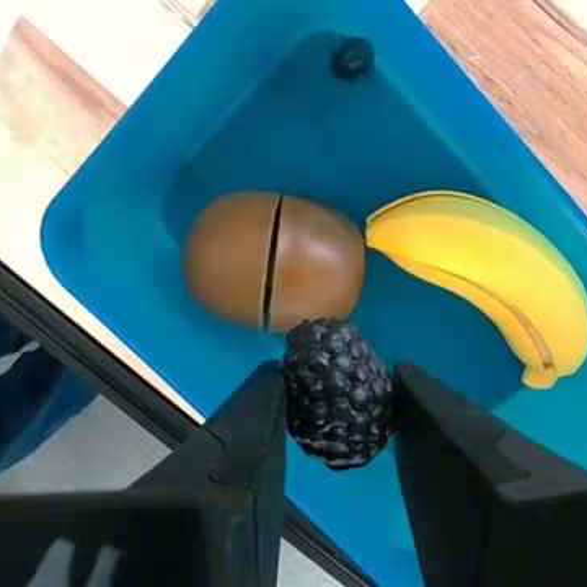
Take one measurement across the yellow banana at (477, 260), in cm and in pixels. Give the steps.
Actual span ≈ 8.5 cm
Opposite edges: (407, 197), (585, 356)
Apparent span = √((585 − 407)² + (356 − 197)²) = 239 px
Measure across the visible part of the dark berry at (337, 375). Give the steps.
Actual span ≈ 2.7 cm
Opposite edges: (333, 321), (344, 469)
Apparent span = √((344 − 333)² + (469 − 321)²) = 148 px
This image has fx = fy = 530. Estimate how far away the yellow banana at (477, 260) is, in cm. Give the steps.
Distance from the camera = focal length × actual span ÷ apparent span = 530 × 8.5 ÷ 239 = 18.8 cm
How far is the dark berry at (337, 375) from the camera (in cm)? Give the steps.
Distance from the camera = focal length × actual span ÷ apparent span = 530 × 2.7 ÷ 148 = 9.7 cm
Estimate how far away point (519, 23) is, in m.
0.185
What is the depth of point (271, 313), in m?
0.182
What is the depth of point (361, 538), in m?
0.188
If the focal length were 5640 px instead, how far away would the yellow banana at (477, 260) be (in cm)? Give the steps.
Distance from the camera = focal length × actual span ÷ apparent span = 5640 × 8.5 ÷ 239 = 200.6 cm
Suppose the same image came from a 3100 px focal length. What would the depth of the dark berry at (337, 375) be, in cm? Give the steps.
Distance from the camera = focal length × actual span ÷ apparent span = 3100 × 2.7 ÷ 148 = 56.6 cm
